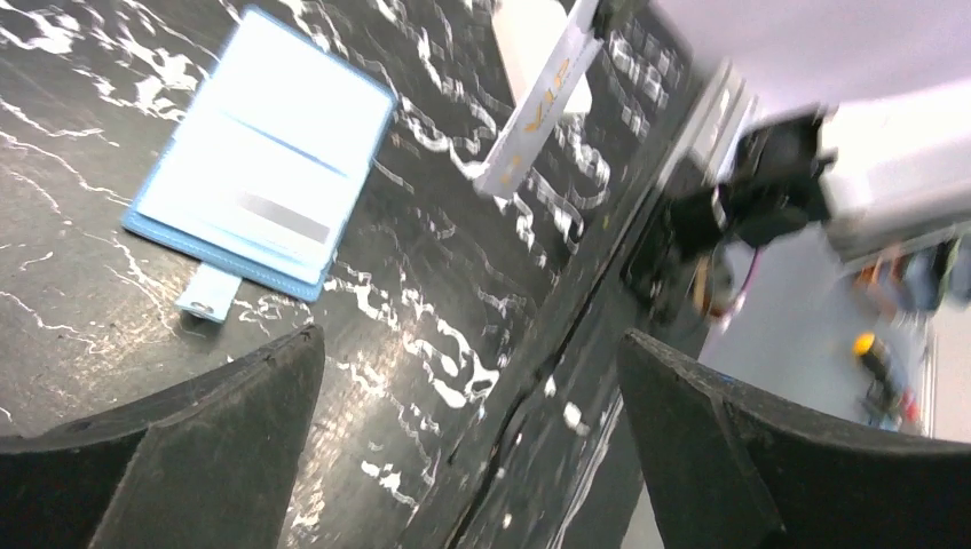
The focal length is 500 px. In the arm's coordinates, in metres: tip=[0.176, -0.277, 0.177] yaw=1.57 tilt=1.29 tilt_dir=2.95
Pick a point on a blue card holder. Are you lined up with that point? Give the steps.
Blue card holder: pixel (265, 140)
Going straight down, the gripper lands at: (312, 394)
Offset right in the image ~ -0.049 m
Offset up in the image ~ 0.141 m
Image right, in the arm's axes = (cos(yaw), sin(yaw)) = (cos(1.57), sin(1.57)) = (0.001, 1.000)
Image up, in the arm's axes = (-sin(yaw), cos(yaw)) = (-1.000, 0.001)
Move = offset right * image right + offset up * image up = -0.049 * (0.001, 1.000) + 0.141 * (-1.000, 0.001) = (-0.141, -0.049) m
Target = tip + move = (0.176, -0.277) + (-0.141, -0.049) = (0.035, -0.326) m
Length of the move = sqrt((-0.141)**2 + (-0.049)**2) = 0.149 m
Lined up (within 0.02 m)? 0.149 >= 0.02, so no
